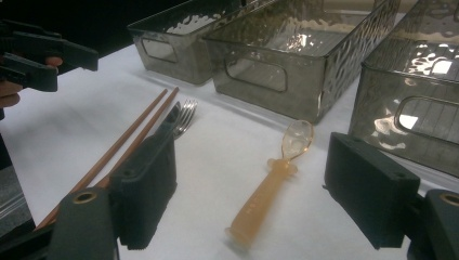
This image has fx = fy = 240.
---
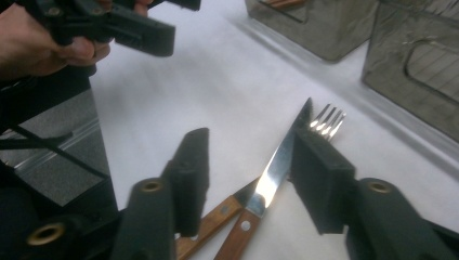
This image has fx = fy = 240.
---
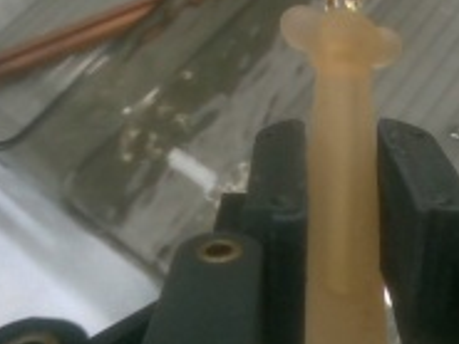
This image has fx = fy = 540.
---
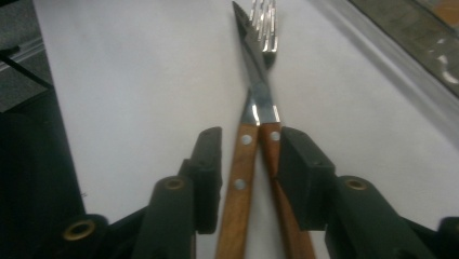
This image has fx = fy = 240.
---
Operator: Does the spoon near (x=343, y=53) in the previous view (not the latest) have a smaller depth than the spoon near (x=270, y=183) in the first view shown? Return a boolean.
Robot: True
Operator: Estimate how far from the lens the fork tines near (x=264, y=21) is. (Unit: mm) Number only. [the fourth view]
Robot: 189
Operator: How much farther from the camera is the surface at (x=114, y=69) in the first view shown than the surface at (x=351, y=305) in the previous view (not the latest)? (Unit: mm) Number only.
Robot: 368
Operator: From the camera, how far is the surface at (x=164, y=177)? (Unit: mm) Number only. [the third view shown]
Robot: 250
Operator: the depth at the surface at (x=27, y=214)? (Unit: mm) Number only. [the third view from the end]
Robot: 231
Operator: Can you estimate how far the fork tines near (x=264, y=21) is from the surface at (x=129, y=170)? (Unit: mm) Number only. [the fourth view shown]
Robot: 153
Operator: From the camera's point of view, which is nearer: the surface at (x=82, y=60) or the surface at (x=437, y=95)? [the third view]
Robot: surface at (x=437, y=95)
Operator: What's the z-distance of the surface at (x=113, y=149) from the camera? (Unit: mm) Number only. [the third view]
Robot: 179
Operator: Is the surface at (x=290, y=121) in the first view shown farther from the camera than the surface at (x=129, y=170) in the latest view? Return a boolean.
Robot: True
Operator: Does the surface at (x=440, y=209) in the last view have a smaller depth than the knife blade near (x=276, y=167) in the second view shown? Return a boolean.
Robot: True
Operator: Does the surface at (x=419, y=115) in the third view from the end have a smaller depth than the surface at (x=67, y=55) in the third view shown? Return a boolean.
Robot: True
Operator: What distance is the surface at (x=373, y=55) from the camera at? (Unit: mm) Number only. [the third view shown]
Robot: 89
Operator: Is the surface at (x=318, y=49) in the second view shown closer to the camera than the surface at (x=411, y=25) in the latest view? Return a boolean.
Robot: False
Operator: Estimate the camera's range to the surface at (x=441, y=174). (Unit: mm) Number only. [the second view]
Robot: 154
